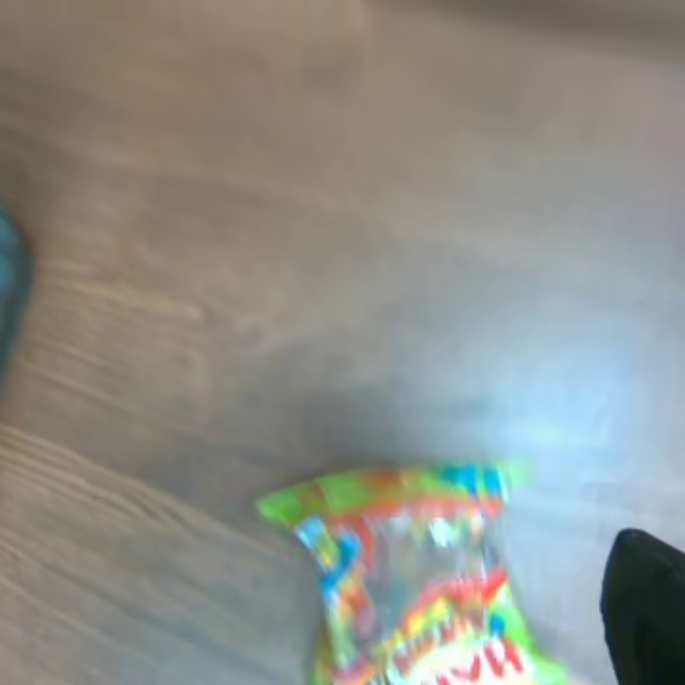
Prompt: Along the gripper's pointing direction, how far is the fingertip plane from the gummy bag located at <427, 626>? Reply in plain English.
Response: The gripper's remaining advance to be level with the gummy bag located at <427, 626> is 6.3 inches.

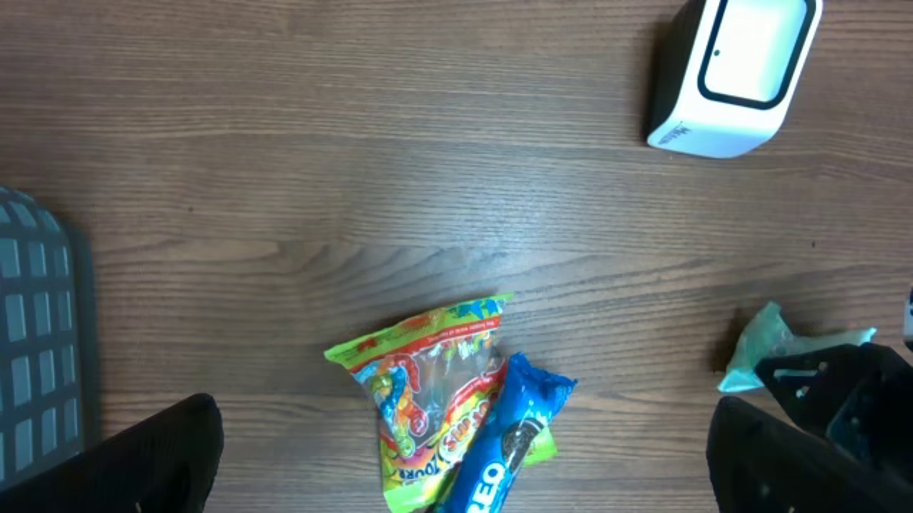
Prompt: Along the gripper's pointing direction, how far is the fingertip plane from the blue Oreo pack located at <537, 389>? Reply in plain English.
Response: The gripper's remaining advance to be level with the blue Oreo pack located at <537, 389> is 7.6 inches.

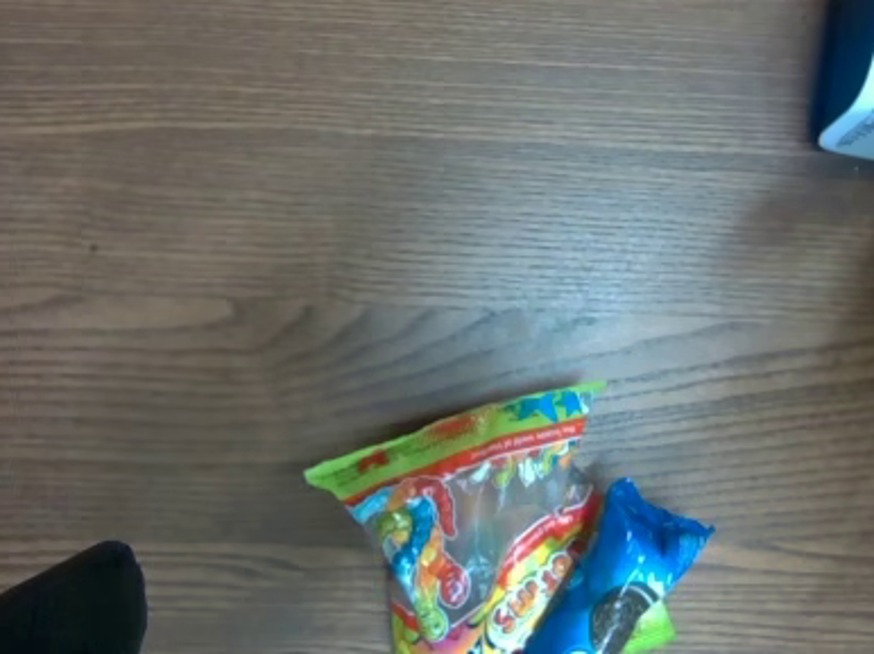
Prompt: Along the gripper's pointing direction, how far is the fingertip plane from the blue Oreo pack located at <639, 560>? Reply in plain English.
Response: The gripper's remaining advance to be level with the blue Oreo pack located at <639, 560> is 7.3 inches.

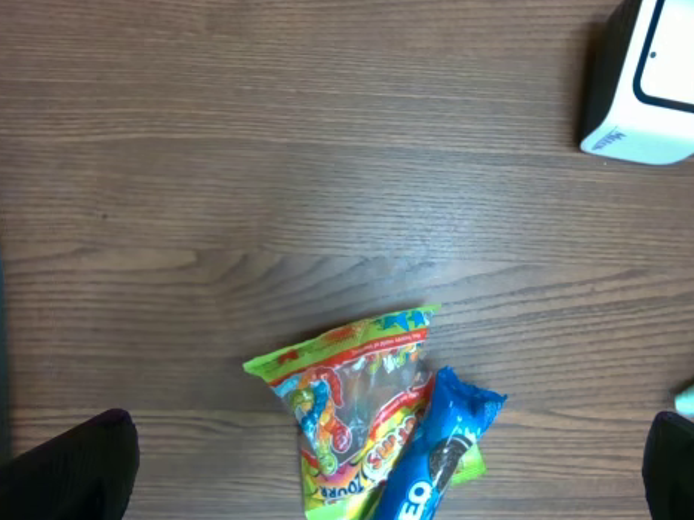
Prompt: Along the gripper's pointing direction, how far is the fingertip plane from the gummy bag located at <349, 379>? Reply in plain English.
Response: The gripper's remaining advance to be level with the gummy bag located at <349, 379> is 7.5 inches.

